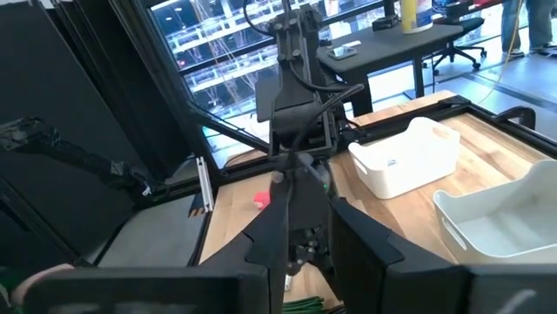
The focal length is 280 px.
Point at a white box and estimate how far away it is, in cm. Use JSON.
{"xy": [412, 158], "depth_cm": 53.5}
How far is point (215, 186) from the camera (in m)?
0.817
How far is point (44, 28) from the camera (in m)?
1.923
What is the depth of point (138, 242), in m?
2.141
